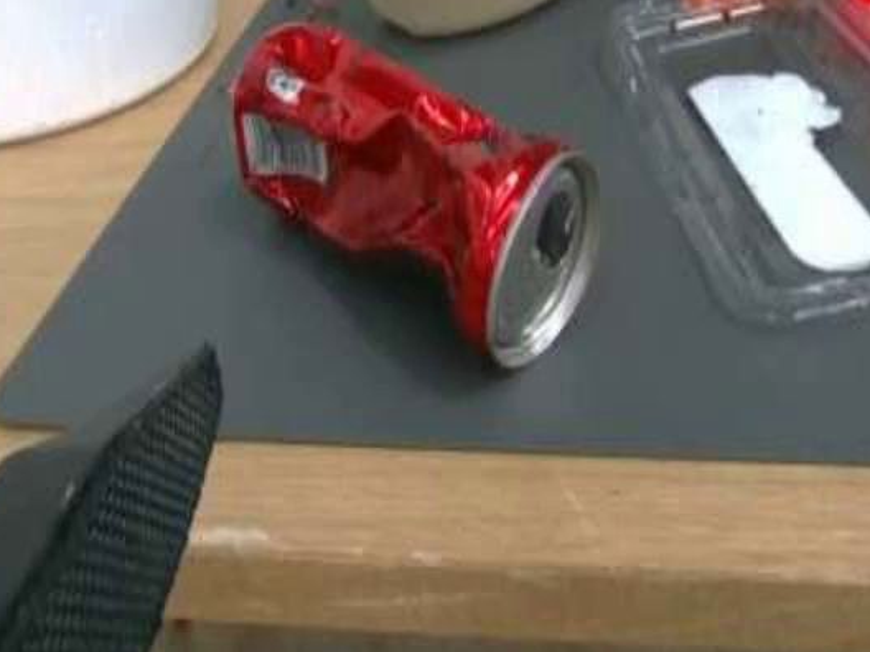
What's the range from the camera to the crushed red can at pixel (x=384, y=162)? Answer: It's 25.4 centimetres away.
